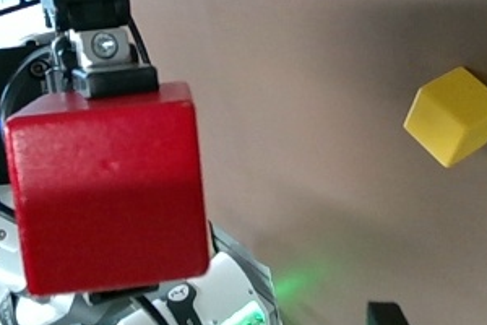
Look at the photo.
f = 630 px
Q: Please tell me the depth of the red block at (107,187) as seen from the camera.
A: approximately 16.3 centimeters
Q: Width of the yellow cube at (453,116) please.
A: approximately 6.7 centimeters
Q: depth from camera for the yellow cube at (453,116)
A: approximately 44.8 centimeters
